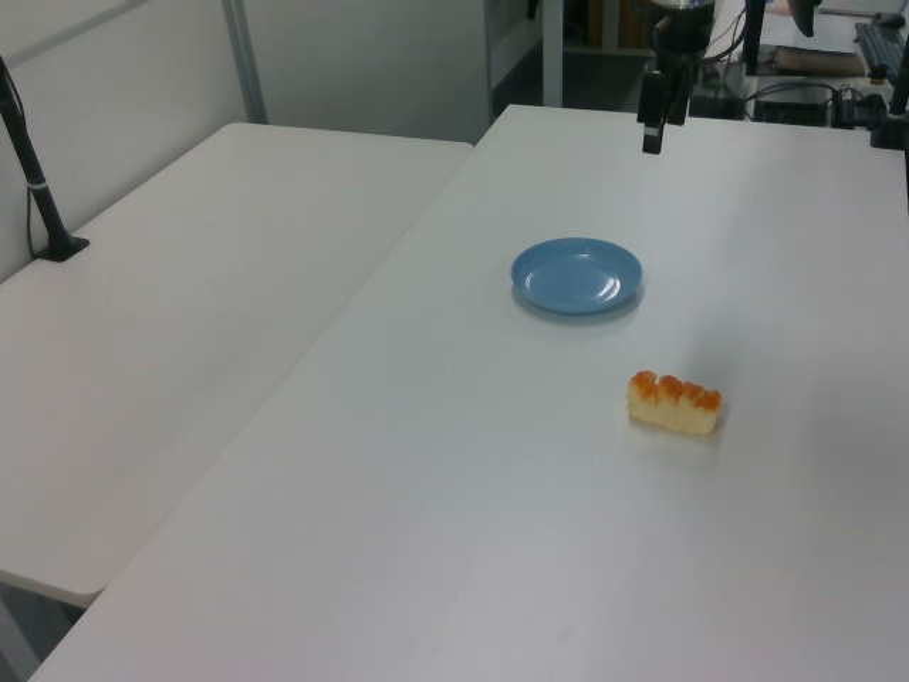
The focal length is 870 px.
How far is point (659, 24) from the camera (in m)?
0.963
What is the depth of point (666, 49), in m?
0.972
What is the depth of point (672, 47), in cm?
96.9
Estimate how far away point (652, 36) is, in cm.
97.8
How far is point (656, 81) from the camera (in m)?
0.967
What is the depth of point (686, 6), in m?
0.945
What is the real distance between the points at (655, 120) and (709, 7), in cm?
13.5
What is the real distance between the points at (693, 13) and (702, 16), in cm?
1.1
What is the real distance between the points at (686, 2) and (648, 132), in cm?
14.9
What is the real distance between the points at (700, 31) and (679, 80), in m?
0.058
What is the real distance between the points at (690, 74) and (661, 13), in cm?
9.7
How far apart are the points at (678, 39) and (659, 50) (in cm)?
2.5
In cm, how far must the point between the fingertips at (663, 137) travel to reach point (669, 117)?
4.4
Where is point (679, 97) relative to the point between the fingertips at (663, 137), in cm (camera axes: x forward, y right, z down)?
0.8, 2.1, -5.1
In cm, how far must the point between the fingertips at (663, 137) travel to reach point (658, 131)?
5.8
